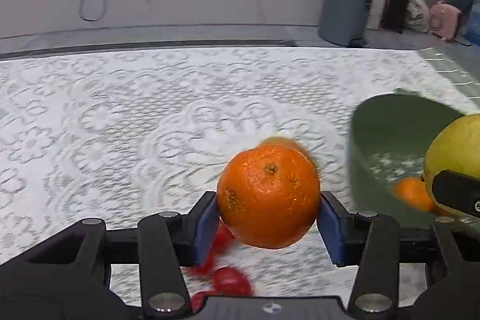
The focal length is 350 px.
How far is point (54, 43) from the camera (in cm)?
143.3
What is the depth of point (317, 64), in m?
0.614
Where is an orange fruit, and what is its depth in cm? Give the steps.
Position in the image: (268, 187)
Edge pixels: (217, 190), (319, 202)
Apparent span = sqrt((319 - 217)^2 + (202 - 190)^2) = 103 px
True span: about 4.1 cm
Depth = focal length * true span / apparent span = 350 * 4.1 / 103 = 13.9 cm
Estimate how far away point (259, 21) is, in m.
1.813
